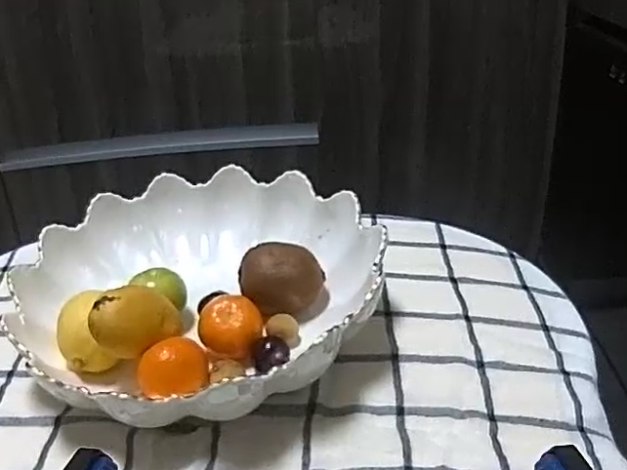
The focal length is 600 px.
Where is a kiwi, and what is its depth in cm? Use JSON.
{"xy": [279, 274], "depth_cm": 43.8}
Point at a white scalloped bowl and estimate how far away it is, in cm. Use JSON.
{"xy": [198, 230], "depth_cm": 53.8}
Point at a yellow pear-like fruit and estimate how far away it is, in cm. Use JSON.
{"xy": [73, 340], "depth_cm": 38.7}
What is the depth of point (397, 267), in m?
0.53
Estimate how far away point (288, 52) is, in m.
0.90
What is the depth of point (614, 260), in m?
0.79
